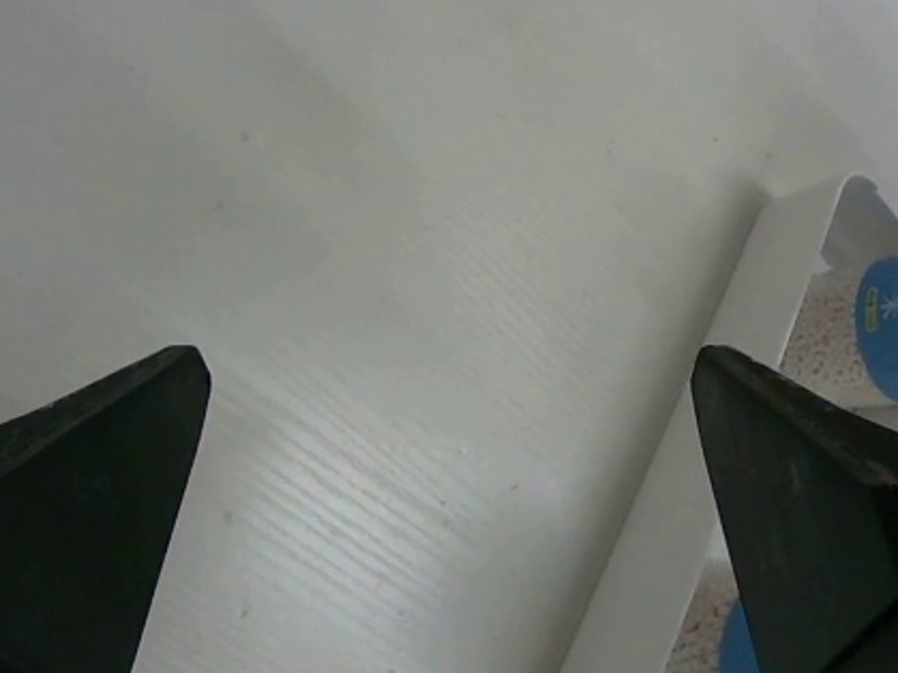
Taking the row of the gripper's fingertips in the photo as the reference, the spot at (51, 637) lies below it.
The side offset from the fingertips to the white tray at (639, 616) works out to 2.2 inches to the right.
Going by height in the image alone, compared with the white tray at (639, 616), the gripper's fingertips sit higher.
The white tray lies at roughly 10.1 inches from the camera.
